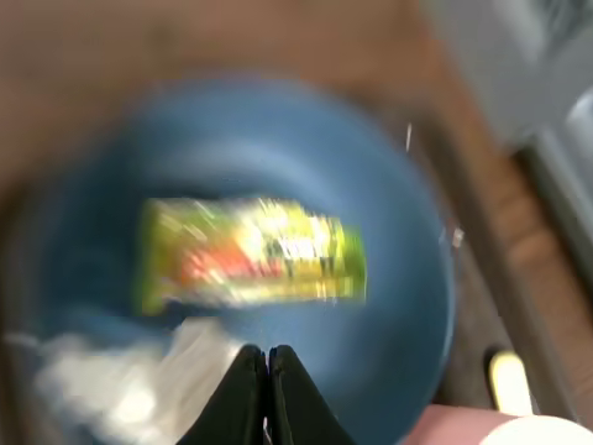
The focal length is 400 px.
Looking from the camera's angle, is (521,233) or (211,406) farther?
(521,233)

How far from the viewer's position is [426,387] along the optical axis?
19.6cm

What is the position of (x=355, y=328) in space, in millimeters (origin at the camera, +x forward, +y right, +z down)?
(232, 33, 60)

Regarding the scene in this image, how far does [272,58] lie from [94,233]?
6.53 inches

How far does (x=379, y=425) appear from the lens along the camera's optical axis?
193 mm

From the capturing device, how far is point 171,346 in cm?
21.3

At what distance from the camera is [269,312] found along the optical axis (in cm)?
22.9

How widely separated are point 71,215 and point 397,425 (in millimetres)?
197

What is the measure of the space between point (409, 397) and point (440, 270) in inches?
2.58

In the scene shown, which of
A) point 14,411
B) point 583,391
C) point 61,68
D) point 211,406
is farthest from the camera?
point 583,391

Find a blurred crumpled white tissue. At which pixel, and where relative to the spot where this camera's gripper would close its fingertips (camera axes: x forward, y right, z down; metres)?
(138, 383), offset (0.107, -0.073, 0.050)

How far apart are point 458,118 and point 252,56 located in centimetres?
15.7

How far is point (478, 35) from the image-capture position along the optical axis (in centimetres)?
28.8

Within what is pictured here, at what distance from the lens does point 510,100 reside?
0.283 m

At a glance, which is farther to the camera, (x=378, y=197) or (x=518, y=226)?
(x=518, y=226)

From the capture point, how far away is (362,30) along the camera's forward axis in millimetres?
305

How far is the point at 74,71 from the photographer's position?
9.46 inches

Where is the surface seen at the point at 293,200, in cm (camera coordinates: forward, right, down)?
(24.6, -0.2, -1.3)
